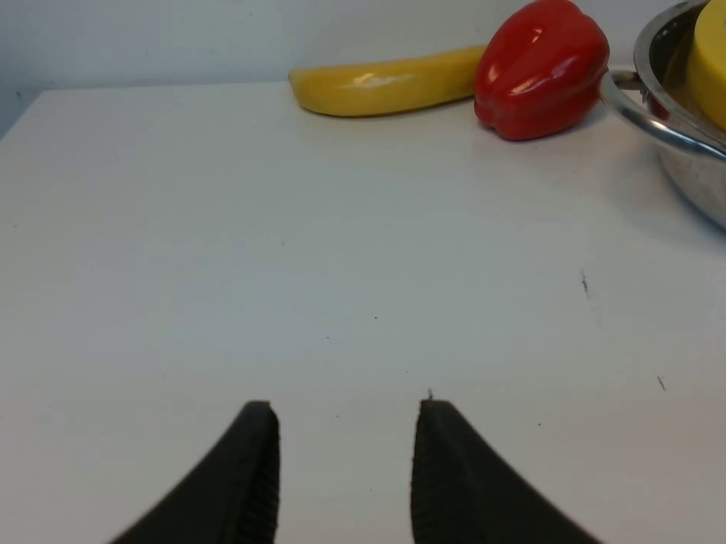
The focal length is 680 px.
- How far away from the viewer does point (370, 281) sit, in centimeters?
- About 37.0 centimeters
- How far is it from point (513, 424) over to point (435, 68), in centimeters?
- About 28.2 centimeters
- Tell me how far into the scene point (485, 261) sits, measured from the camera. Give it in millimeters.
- About 383 millimeters
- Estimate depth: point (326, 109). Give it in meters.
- About 0.503 meters
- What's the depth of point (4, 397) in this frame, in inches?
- About 12.1 inches
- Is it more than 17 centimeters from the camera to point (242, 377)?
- Yes
